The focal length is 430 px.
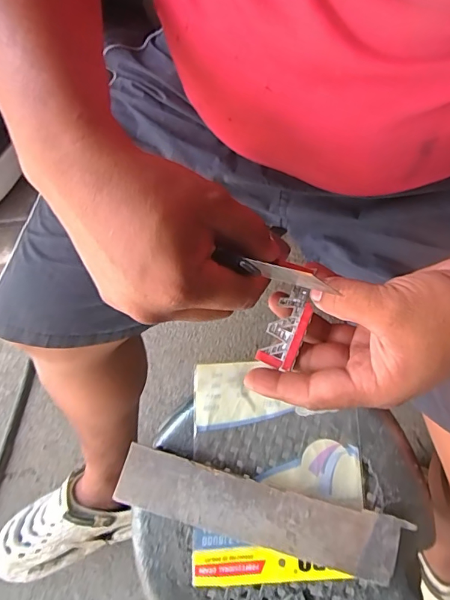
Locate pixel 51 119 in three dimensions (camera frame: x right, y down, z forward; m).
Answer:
(-0.092, -0.101, 0.243)

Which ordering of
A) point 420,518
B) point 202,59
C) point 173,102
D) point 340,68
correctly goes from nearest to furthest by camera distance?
1. point 340,68
2. point 202,59
3. point 173,102
4. point 420,518

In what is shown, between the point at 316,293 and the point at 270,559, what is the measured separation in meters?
0.338

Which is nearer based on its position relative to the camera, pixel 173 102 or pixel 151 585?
pixel 173 102

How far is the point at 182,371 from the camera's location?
96.1cm

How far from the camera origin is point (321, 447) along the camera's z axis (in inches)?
19.37

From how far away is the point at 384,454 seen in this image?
0.479 meters

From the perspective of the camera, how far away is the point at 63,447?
98.0 cm

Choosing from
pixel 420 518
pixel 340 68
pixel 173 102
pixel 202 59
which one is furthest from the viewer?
pixel 420 518

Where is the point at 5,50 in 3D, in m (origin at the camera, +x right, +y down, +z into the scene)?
(-0.123, -0.144, 0.252)

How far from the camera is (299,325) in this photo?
301 millimetres

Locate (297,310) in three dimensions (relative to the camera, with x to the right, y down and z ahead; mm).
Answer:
(53, 5, 304)

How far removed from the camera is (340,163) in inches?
12.00

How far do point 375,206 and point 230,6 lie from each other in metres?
0.229

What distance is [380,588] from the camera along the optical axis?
469 mm

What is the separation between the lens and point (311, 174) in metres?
0.336

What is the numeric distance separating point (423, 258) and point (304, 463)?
259 millimetres

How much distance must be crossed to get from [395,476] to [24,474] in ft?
2.541

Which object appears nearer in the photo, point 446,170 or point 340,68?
point 340,68

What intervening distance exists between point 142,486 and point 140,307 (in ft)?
1.005

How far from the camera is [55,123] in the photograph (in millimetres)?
243

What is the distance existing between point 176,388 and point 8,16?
31.00 inches

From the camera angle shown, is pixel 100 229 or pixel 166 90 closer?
pixel 100 229
